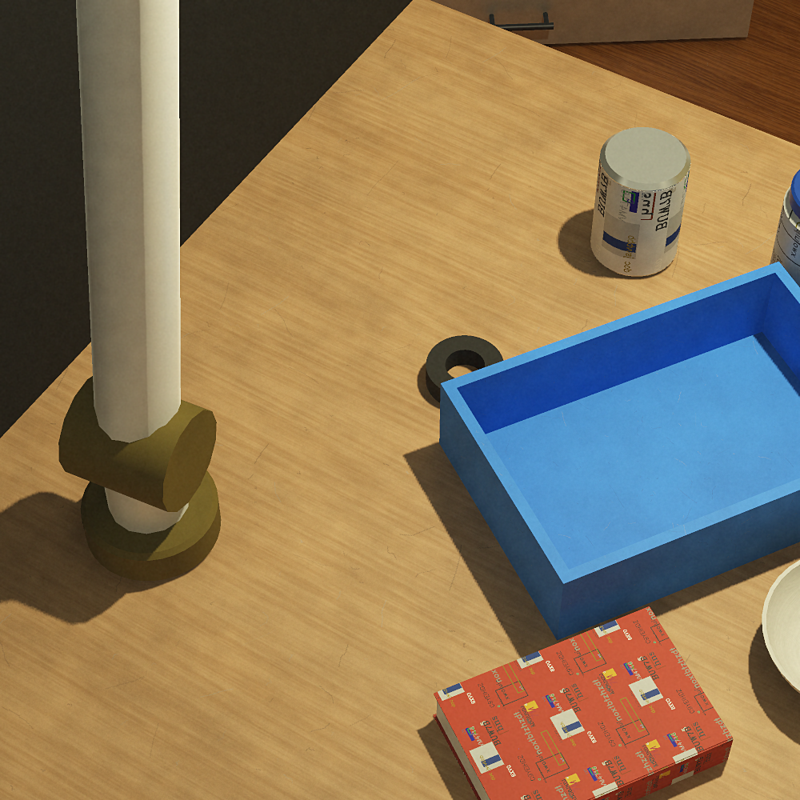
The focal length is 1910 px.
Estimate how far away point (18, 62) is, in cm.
132.7
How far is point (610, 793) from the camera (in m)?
1.290
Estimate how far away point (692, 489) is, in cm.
148.1
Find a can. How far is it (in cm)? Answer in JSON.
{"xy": [639, 201], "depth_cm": 154.9}
